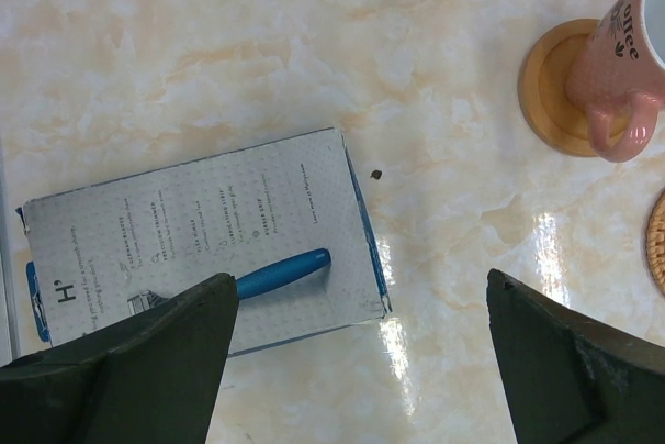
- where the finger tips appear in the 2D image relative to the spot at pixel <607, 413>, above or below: above
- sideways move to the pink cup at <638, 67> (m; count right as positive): 0.129
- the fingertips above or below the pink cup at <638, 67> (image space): below
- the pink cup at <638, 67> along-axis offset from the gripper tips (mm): 104
